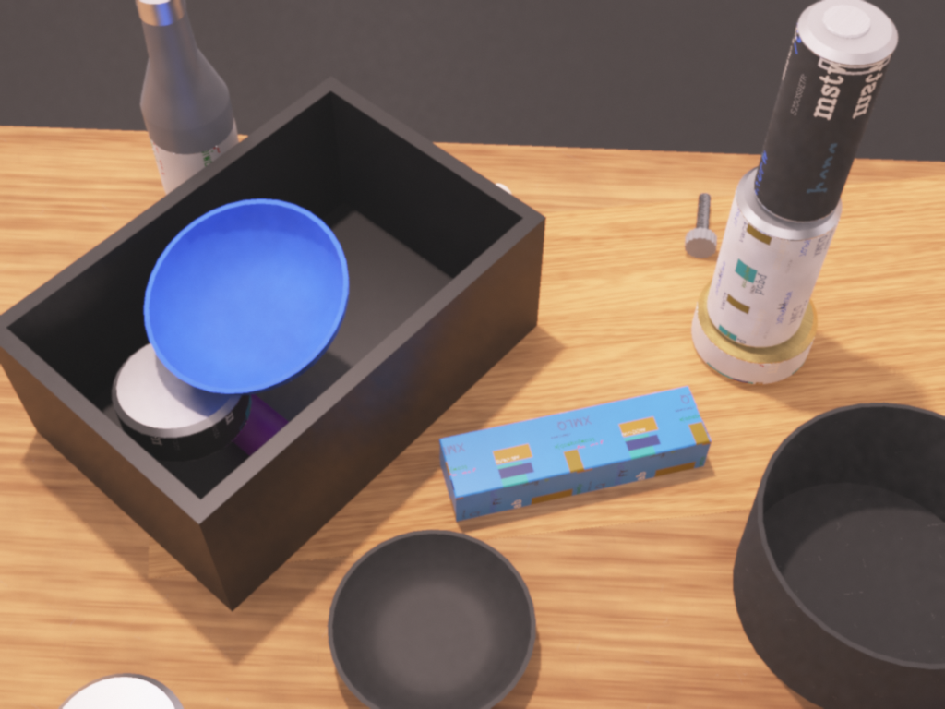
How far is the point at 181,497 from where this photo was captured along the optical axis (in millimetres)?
693

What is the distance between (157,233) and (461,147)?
29.3cm

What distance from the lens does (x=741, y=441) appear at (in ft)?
2.808

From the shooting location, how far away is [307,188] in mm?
927

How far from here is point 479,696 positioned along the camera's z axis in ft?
2.423

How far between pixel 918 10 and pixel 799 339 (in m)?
1.544

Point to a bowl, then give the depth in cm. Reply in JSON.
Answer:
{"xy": [247, 297], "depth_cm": 81.9}

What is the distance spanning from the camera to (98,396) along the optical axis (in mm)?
871

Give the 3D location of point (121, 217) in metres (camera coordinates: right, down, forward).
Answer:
(-0.274, -0.107, 0.970)

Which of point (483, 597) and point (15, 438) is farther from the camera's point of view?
point (15, 438)

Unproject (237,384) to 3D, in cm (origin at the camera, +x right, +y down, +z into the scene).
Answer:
(-14.8, 1.9, 78.2)

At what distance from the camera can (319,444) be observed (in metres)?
0.744

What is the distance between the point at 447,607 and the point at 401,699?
66 mm

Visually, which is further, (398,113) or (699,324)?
(398,113)

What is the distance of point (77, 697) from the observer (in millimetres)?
638

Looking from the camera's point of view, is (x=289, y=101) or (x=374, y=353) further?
(x=289, y=101)

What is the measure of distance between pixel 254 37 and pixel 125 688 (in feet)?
5.448

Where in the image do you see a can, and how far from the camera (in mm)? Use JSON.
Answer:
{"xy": [821, 113], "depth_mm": 685}

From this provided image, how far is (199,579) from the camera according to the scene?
78.8 cm
